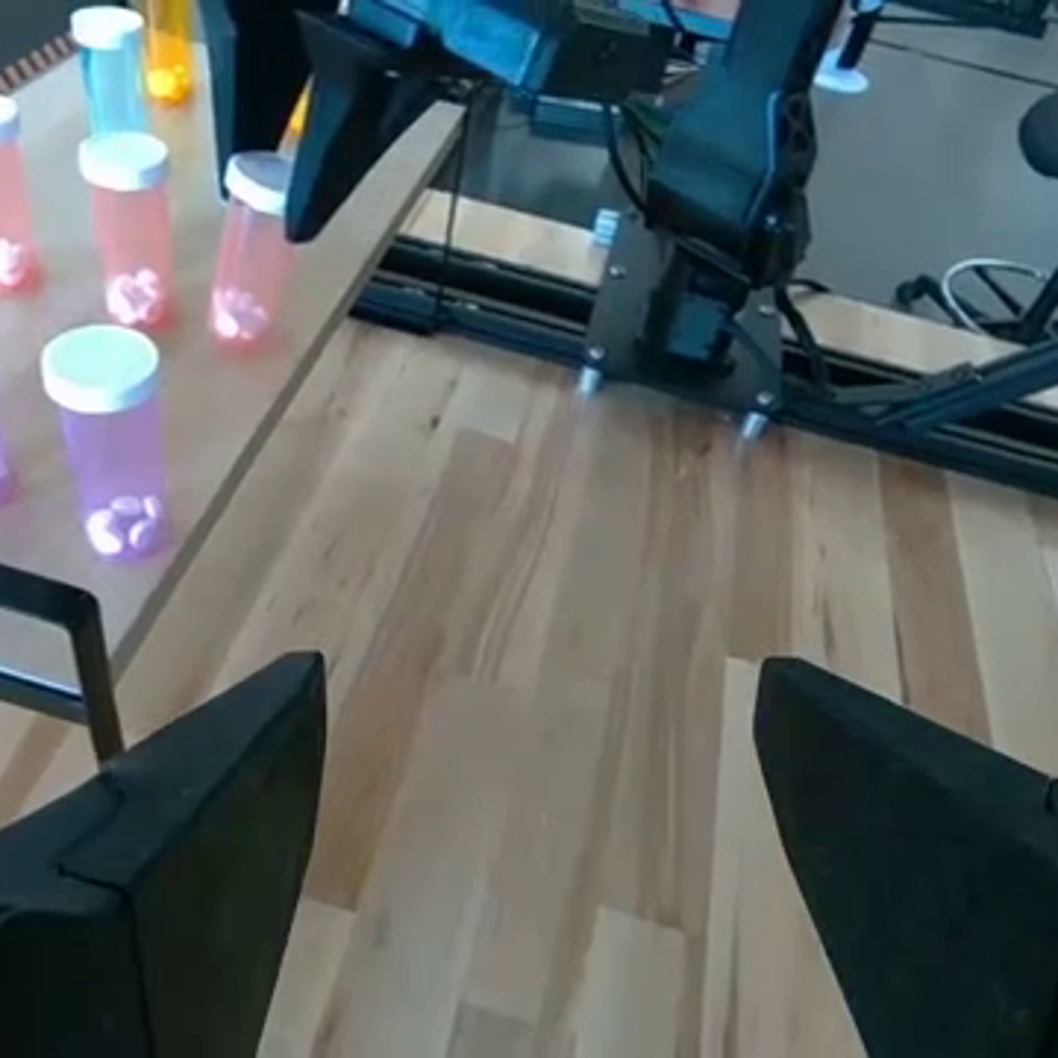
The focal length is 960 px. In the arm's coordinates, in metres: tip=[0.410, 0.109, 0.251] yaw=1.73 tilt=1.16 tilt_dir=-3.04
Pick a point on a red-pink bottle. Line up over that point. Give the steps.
Red-pink bottle: pixel (248, 263)
Where the gripper would land: below the image
Error right in the image ≈ -0.076 m
Error up in the image ≈ 0.223 m
Image right, in the arm's axes = (cos(yaw), sin(yaw)) = (cos(1.73), sin(1.73)) = (-0.159, 0.987)
Image up, in the arm's axes = (-sin(yaw), cos(yaw)) = (-0.987, -0.159)
Move = error right × image right + error up × image up = -0.076 × (-0.159, 0.987) + 0.223 × (-0.987, -0.159) = (-0.208, -0.110) m
New position = tip + move = (0.410, 0.109) + (-0.208, -0.110) = (0.202, -0.001) m
Length of the move = √((-0.208)² + (-0.110)²) = 0.235 m
Lined up already (within 0.02 m)? 0.235 ≥ 0.02, so no
